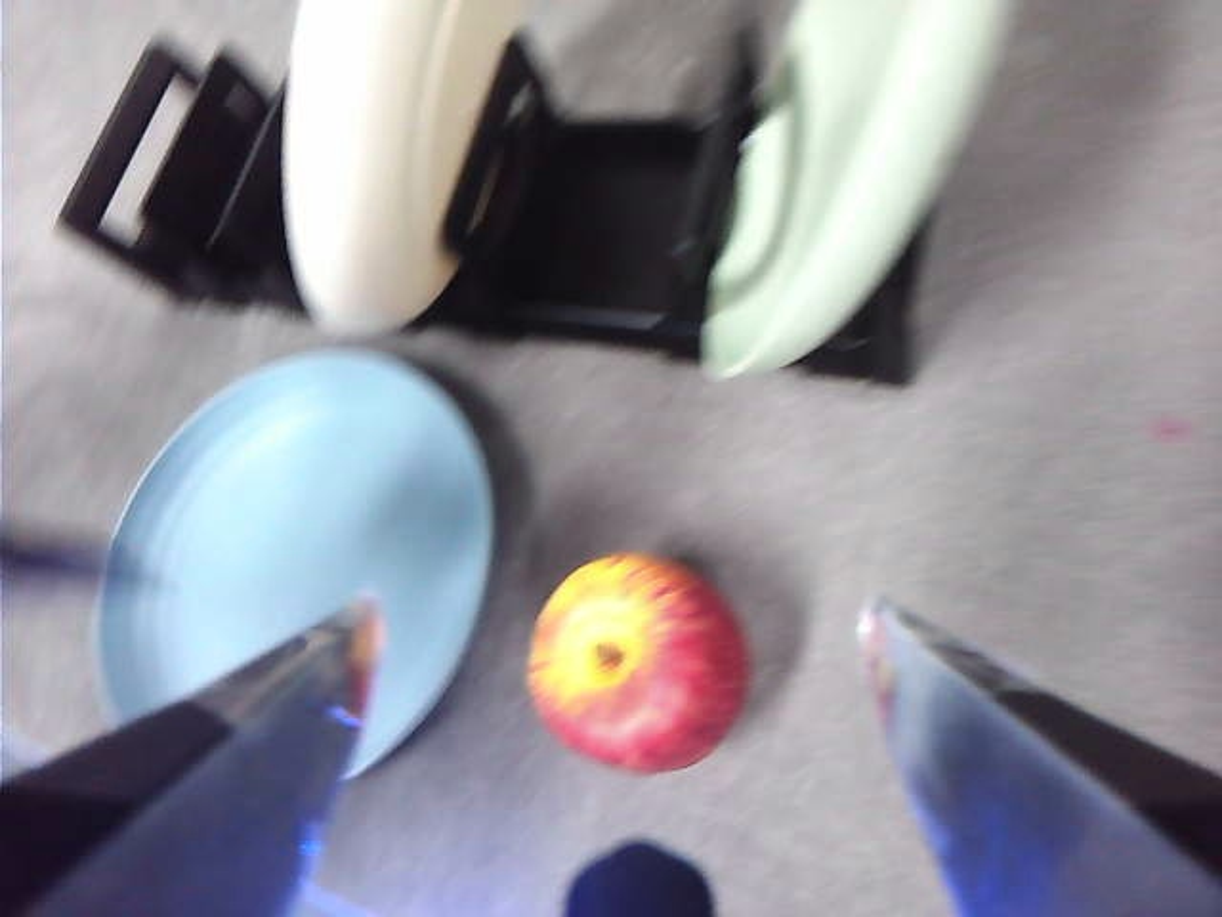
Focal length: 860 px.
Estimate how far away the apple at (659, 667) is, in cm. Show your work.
Actual span ≈ 7.1 cm
Edge pixels: (533, 635), (746, 689)
Apparent span = sqrt((746 - 533)^2 + (689 - 635)^2) = 220 px
Depth = focal length * actual span / apparent span = 860 * 7.1 / 220 = 27.8 cm
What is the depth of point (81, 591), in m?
0.431
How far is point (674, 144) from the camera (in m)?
0.393
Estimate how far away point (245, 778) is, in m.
0.096
